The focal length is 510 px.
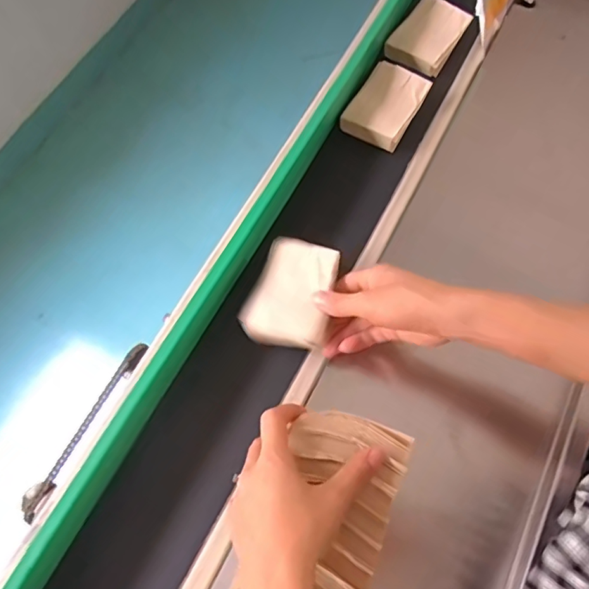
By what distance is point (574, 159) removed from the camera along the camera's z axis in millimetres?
850

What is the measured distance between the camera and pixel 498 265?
105.6 cm

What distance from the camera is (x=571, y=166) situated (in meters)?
0.857

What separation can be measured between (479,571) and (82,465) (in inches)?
16.14

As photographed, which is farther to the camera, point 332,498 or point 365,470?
point 365,470

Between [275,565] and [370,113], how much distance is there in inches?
19.63

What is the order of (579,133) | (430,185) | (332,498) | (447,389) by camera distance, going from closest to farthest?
(332,498) < (447,389) < (579,133) < (430,185)

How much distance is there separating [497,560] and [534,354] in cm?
24.2

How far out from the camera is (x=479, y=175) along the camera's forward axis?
2.976ft

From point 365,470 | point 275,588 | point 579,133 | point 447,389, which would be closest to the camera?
point 275,588

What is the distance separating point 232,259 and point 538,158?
0.581 m

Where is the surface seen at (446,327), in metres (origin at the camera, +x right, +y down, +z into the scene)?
(0.125, 0.027, 0.420)

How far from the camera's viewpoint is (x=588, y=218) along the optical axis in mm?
913

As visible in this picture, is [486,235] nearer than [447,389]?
No

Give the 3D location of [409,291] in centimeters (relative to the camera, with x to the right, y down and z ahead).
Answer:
(9.5, -0.2, 42.1)

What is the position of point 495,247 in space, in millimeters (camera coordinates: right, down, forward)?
(402, -94, 1021)

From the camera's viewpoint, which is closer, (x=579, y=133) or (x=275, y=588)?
(x=275, y=588)

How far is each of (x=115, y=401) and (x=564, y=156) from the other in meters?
0.789

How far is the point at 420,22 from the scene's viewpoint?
2.234ft

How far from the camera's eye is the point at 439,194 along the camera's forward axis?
0.959 metres

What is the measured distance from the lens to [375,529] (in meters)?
0.394

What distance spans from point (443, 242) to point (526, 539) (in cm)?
65.9

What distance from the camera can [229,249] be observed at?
589mm
